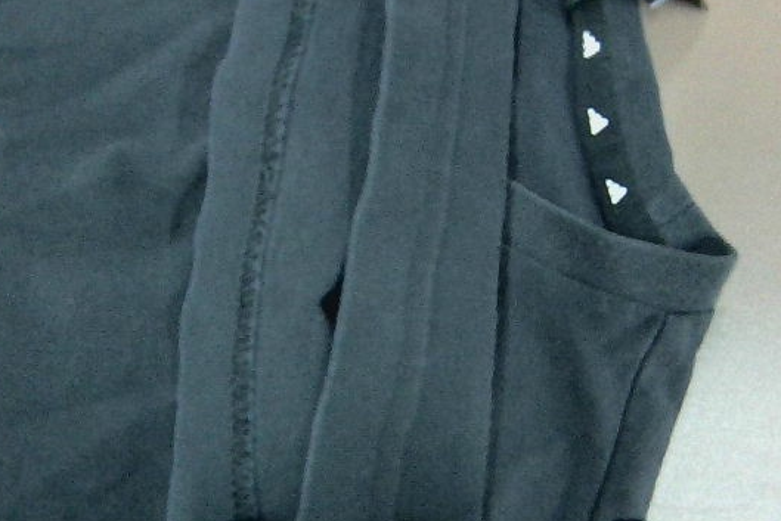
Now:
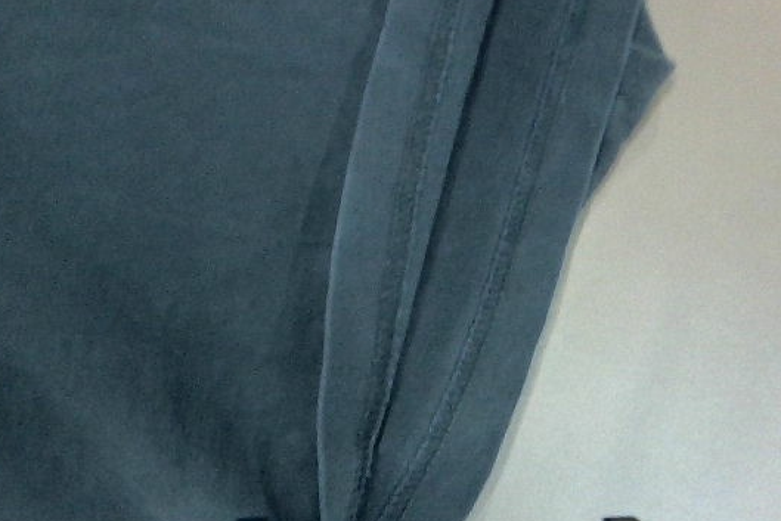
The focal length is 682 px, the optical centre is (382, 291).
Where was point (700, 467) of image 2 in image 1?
out of view
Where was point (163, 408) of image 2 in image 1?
out of view
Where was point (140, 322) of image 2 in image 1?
out of view
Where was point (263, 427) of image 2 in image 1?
out of view
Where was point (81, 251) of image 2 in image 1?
out of view
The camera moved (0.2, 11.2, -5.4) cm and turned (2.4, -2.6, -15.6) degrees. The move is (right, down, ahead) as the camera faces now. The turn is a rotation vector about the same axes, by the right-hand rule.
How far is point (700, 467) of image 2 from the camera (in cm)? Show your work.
Same point in image 1: out of view, so can't triangulate
Depth by eye ≈ 22.4 cm
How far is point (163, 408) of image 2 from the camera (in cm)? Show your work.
Same point in image 1: out of view, so can't triangulate
Depth by eye ≈ 20.0 cm
